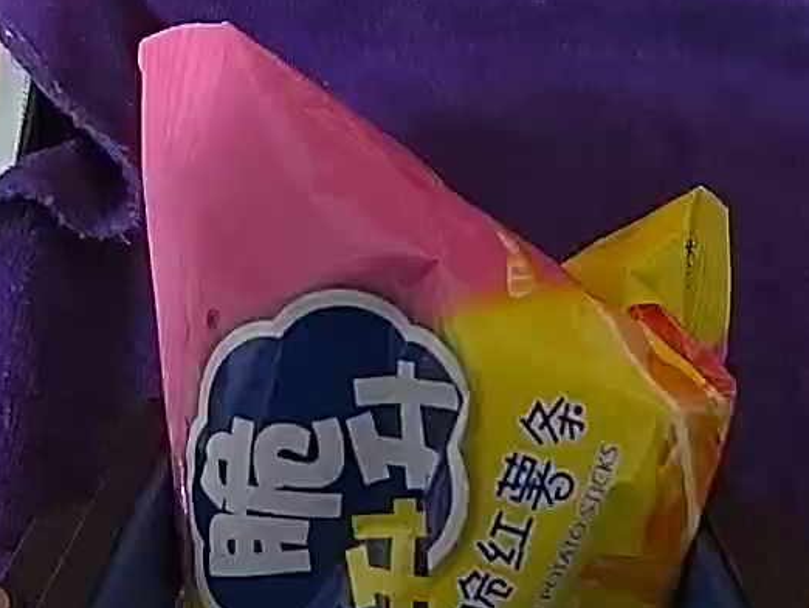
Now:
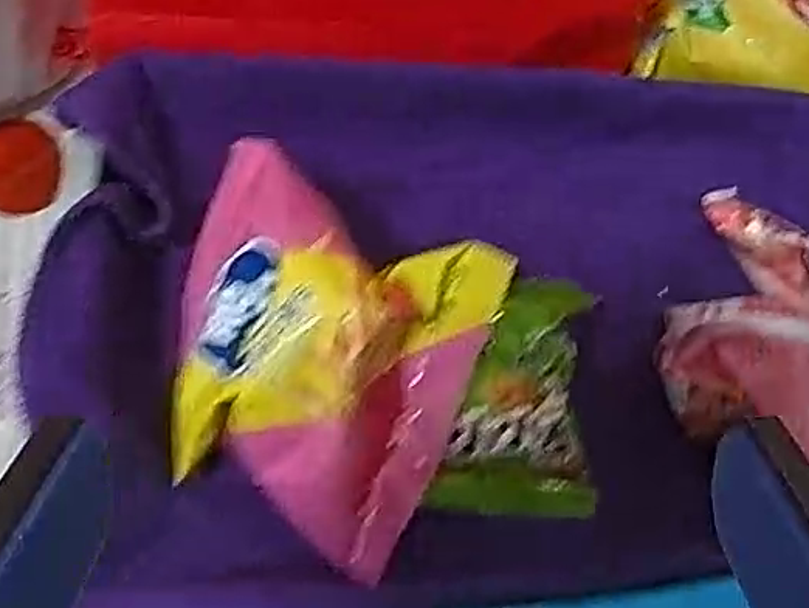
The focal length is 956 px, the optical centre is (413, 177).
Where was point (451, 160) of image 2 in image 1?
[580, 93]
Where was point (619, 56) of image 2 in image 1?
out of view
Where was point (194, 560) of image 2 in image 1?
out of view
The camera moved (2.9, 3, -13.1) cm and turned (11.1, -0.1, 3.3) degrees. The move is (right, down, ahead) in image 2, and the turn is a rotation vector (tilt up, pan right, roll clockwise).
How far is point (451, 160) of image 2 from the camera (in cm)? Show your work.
Same point in image 1: (580, 93)
Lens distortion: small
Without the rotation = (580, 93) rotated by (-11.1, 0.1, -3.3) degrees = (582, 269)
Parallax in x = 582 - 451 = 131 px
Pixels from centre = 582 - 413 = 169 px
Depth = (focal length * move right - pixels from centre * move ahead) / parallax = (956 * 2.9 - 169 * (-13.1)) / 131 = (2772.4 - (-2213.9)) / 131 = 4986.3 / 131 = 38.1 cm
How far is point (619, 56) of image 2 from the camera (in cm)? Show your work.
Same point in image 1: out of view, so can't triangulate
Depth by eye: about 39.3 cm
